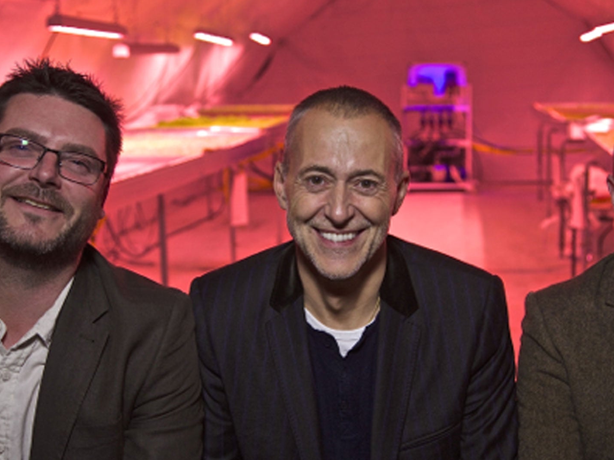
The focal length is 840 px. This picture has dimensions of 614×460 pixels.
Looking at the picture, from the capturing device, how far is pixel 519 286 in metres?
7.04

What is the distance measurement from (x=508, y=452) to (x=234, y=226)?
5.93m

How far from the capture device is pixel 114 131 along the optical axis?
2074mm

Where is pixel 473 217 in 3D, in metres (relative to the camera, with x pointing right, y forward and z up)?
(2.12, 10.60, 0.15)

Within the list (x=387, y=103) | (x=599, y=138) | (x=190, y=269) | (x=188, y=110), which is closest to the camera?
(x=599, y=138)

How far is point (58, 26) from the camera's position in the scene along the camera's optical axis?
5.31 m

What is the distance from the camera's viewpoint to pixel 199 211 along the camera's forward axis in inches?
467

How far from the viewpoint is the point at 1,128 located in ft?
6.40

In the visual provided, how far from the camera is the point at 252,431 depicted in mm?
1978

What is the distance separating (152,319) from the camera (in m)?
1.90

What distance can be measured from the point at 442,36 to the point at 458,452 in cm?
1303

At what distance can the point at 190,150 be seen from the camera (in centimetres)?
655

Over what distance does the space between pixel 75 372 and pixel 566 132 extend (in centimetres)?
944

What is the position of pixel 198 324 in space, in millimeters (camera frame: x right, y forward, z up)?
(-260, 2034, -228)

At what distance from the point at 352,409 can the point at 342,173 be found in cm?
55

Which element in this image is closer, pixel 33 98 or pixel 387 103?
pixel 33 98

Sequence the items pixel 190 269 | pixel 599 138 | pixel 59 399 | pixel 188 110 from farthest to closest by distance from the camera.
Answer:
pixel 188 110, pixel 190 269, pixel 599 138, pixel 59 399

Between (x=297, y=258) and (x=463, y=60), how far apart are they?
12.7 metres

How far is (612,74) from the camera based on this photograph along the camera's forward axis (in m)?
13.7

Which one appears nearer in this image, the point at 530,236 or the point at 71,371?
the point at 71,371

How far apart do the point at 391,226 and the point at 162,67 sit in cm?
329

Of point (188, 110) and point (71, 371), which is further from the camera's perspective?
point (188, 110)

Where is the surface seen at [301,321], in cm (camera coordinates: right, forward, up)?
(-1, 198, -22)
